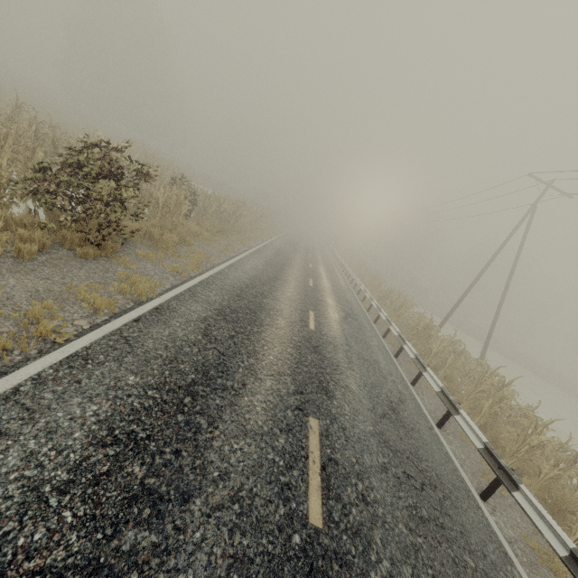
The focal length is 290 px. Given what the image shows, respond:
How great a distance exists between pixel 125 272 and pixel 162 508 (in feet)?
17.0

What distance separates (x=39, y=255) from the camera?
5.67 meters

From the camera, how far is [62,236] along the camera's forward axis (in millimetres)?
6512

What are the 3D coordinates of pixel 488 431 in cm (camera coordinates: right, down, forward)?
(616, 440, 895)

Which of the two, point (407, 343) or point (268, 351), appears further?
point (407, 343)

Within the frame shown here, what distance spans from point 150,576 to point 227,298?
603 cm

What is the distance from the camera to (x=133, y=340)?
4543 mm

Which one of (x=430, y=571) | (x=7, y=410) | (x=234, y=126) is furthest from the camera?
(x=234, y=126)

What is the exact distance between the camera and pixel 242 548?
263cm

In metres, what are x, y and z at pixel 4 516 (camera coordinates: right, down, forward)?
(-2.08, 1.66, 2.11)

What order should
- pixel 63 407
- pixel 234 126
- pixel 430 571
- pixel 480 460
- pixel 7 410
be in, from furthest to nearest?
pixel 234 126, pixel 480 460, pixel 430 571, pixel 63 407, pixel 7 410

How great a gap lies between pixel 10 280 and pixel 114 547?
449 centimetres

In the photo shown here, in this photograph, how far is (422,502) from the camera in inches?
175

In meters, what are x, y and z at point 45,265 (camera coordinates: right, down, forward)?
(-4.60, -0.43, 5.46)

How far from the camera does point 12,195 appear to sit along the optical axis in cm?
636

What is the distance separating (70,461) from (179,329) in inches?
114

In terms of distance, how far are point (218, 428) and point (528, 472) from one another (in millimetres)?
9122

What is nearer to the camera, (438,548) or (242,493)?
(242,493)

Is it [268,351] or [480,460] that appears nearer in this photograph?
[268,351]

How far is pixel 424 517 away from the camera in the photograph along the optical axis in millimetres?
4184
